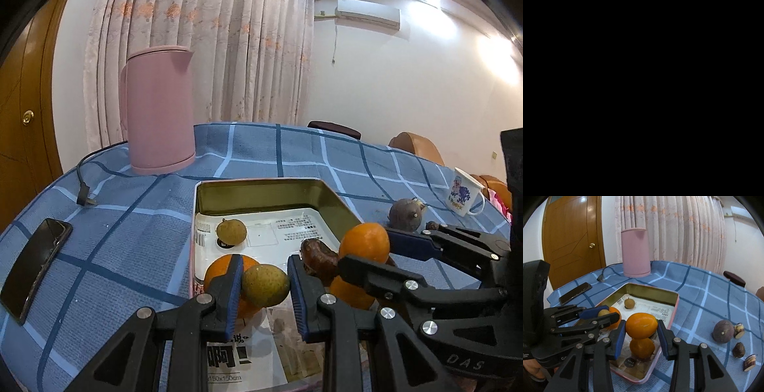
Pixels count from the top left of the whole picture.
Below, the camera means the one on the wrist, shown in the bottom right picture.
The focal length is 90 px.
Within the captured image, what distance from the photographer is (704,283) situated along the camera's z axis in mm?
307

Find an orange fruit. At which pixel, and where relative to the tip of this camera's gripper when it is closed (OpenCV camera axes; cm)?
(641, 326), offset (0.0, -0.6, -2.8)

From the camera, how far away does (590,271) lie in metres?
0.960

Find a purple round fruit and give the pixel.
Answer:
[722, 331]

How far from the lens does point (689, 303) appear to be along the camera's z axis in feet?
0.785

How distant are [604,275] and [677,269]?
35.1cm

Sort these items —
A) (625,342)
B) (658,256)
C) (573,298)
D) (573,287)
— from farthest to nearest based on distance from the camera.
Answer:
(658,256) > (573,287) > (573,298) > (625,342)

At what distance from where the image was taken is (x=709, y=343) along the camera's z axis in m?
0.133

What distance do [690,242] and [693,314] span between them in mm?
1323

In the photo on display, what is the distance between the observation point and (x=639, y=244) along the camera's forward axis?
335 millimetres

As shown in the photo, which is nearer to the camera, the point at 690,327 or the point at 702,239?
the point at 690,327

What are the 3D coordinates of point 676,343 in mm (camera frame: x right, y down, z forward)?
(31, 39, 70)

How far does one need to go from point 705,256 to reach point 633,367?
1.874 metres

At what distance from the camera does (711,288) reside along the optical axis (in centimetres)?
28.2

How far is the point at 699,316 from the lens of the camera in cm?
19.7

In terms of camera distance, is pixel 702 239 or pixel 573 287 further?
pixel 702 239

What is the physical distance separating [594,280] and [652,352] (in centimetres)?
39.6

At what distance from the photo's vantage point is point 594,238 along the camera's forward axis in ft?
2.562

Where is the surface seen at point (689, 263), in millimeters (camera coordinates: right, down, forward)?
(738, -541, 1186)
